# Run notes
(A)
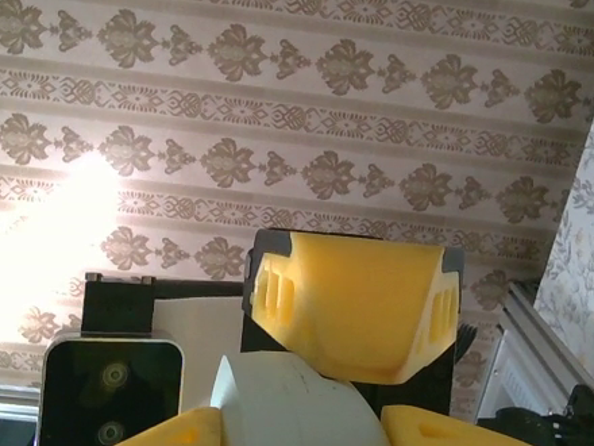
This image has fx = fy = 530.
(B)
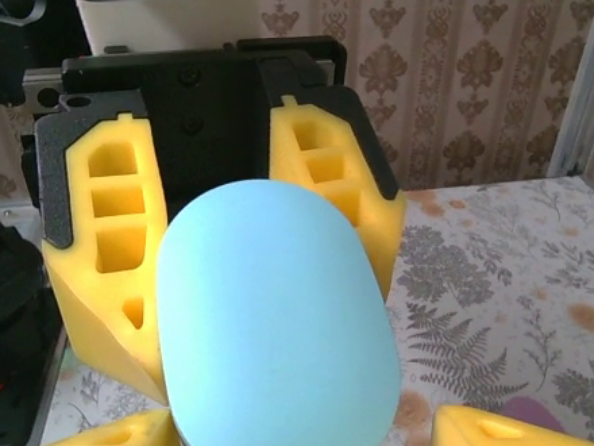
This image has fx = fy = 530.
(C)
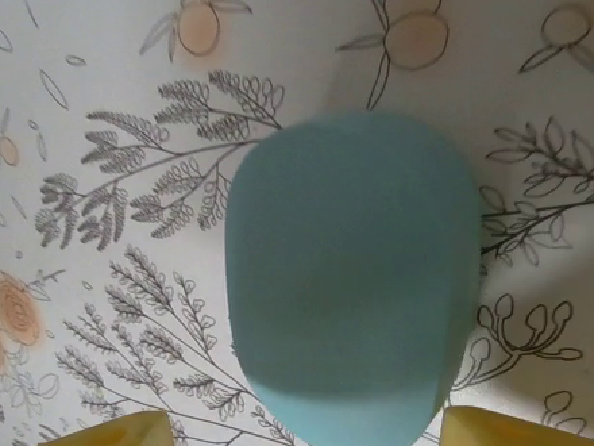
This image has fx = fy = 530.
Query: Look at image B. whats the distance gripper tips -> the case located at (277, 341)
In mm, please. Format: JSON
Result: {"estimate_mm": 20}
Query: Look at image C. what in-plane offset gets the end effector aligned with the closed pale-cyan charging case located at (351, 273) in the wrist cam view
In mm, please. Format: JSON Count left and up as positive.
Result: {"left_mm": -6, "up_mm": 33}
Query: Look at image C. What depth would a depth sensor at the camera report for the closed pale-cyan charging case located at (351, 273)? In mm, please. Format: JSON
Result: {"estimate_mm": 79}
